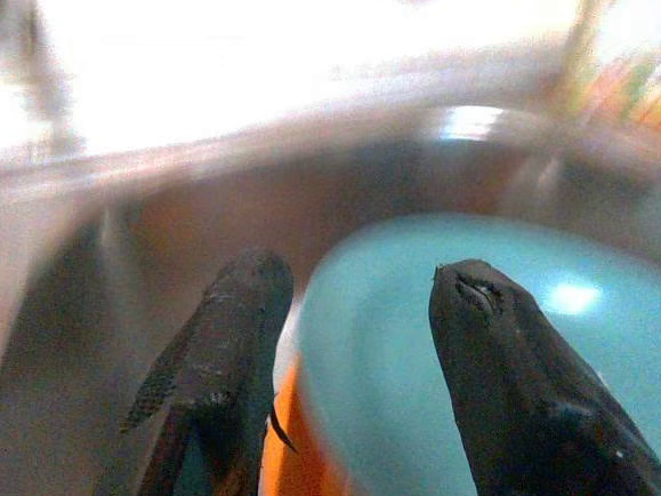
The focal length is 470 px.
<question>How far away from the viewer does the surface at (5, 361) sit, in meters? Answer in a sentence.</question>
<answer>The surface at (5, 361) appears at a camera distance of 0.172 m.</answer>
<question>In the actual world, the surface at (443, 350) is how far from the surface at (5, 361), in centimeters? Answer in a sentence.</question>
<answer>A straight line from the surface at (443, 350) to the surface at (5, 361) would be 16.7 cm long.</answer>
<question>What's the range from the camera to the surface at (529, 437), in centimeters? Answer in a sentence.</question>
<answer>The surface at (529, 437) has a depth from the camera of 6.4 cm.</answer>
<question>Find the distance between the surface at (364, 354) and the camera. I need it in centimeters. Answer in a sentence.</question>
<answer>In camera coordinates, the surface at (364, 354) has a depth of 19.2 cm.</answer>
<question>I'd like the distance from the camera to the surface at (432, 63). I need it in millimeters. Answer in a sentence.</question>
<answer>In this image, the depth of the surface at (432, 63) is roughly 380 mm.</answer>
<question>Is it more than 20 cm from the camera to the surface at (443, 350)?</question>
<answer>No.</answer>
